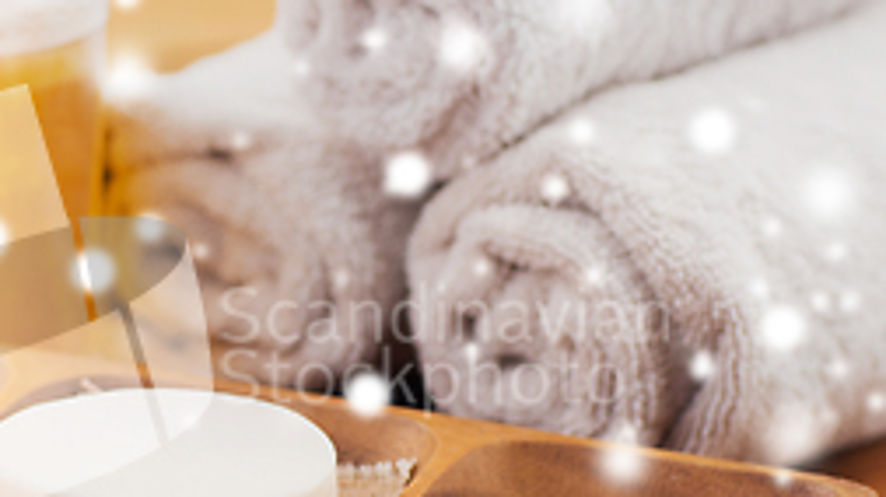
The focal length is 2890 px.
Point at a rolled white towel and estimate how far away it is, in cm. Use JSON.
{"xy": [267, 215], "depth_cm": 72.0}
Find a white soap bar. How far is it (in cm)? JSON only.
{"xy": [166, 488], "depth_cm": 58.5}
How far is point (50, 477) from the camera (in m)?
0.584
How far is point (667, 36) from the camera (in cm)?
70.1
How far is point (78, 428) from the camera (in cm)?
61.1
